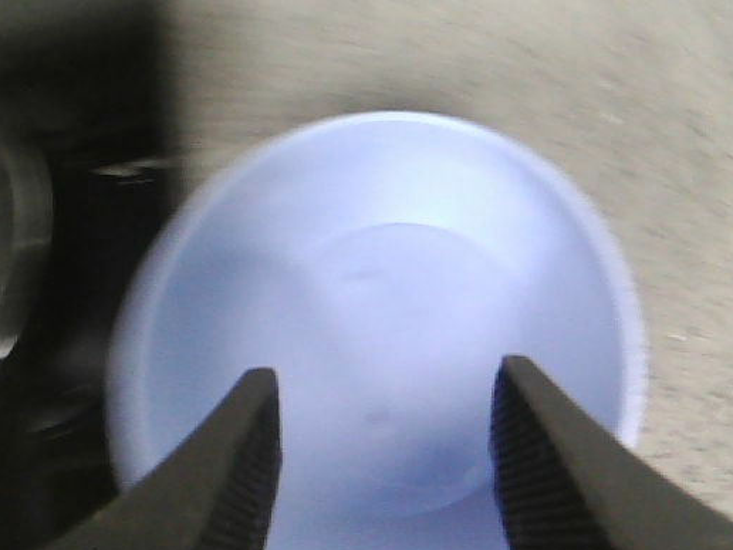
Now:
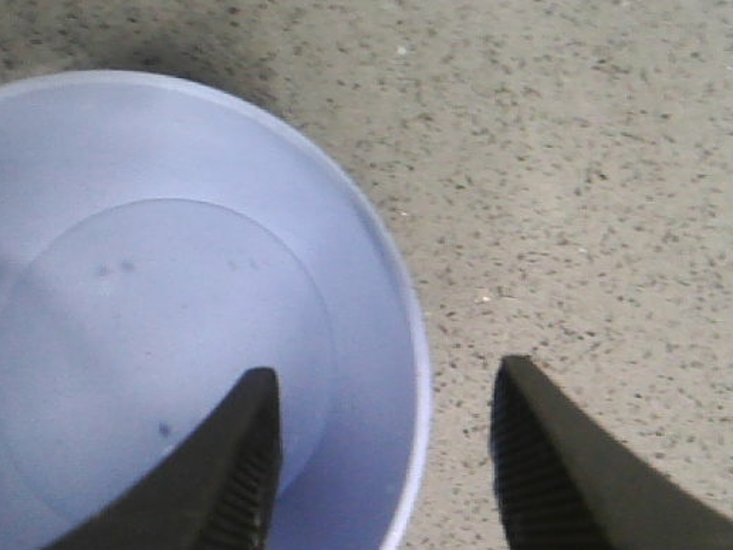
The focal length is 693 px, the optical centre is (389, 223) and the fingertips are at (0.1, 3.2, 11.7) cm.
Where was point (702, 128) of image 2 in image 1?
out of view
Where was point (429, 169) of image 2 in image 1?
[631, 218]
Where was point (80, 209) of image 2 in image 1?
[340, 225]
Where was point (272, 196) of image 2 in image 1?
[502, 224]
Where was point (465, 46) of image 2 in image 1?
[669, 117]
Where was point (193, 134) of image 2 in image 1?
[446, 168]
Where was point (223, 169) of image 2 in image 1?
[464, 199]
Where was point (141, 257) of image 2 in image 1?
[385, 269]
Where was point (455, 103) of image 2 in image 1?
[657, 163]
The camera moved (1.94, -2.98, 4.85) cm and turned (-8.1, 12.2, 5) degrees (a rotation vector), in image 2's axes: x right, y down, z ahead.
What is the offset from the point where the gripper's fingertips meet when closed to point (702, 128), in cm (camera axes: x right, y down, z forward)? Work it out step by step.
Match in image 1: out of view, so can't triangulate
Estimated depth ≈ 25.2 cm
Right of the camera = (x - centre x) × depth / focal length = (702 - 389) × 25.2 / 693 = 11.4 cm
Down from the camera = (y - centre y) × depth / focal length = (128 - 223) × 25.2 / 693 = -3.5 cm
Offset = (right, down, depth) - fingertips = (11.4, -3.5, 25.2) - (0.1, 3.2, 11.7) = (11.3, -6.7, 13.5) cm
Between the fingers? no
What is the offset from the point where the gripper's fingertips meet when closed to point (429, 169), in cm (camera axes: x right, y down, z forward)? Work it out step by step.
Match in image 1: (631, 218)
Lens distortion: small
Without the rotation = (631, 218) rotated by (8.1, -12.2, -5) degrees = (471, 108)
Disparity in y = 108 - 169 = -61 px
Pixels from centre = 108 - 223 = -115 px
Depth = (focal length × move down - pixels from centre × move ahead) / disparity = (693 × (-2.98) - (-115) × 4.85) / (-61) = (-2065.14 - (-557.75)) / (-61) = -1507.39 / (-61) = 24.7 cm
Right of the camera = (x - centre x) × depth / focal length = (429 - 389) × 24.7 / 693 = 1.4 cm
Down from the camera = (y - centre y) × depth / focal length = (169 - 223) × 24.7 / 693 = -1.9 cm
Offset = (right, down, depth) - fingertips = (1.4, -1.9, 24.7) - (0.1, 3.2, 11.7) = (1.3, -5.1, 13.0) cm
Between the fingers? no
